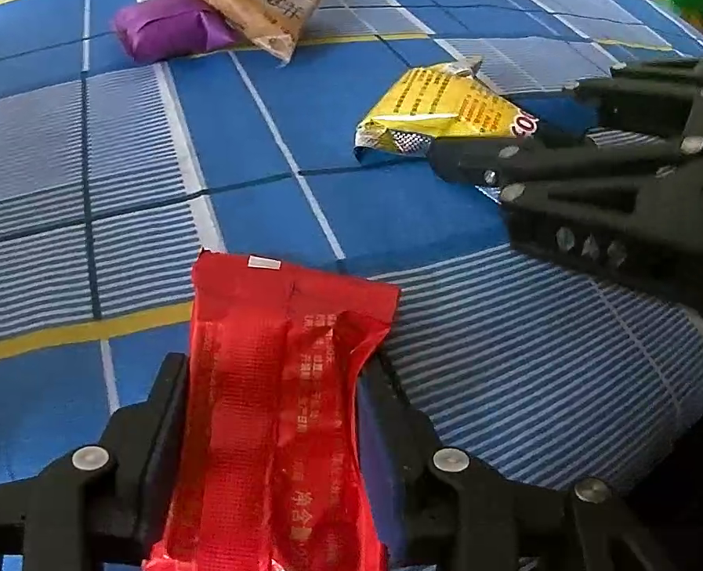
Distance of point <62, 215> from the lens, in centimeters? Answer: 15.1
I need to know which of point <270, 327> and point <422, 357> is farther from the camera. Answer: point <422, 357>
What's the range from the camera to point <3, 304>, in centimeters? Answer: 12.6
How far away from the viewer does point <407, 9> sit, in centimeters? Answer: 30.1
At what distance from the camera does point <222, 47> appear, in centimeters? Answer: 22.6
What is the distance between the camera and point <425, 49>, in centimeters? Answer: 26.3
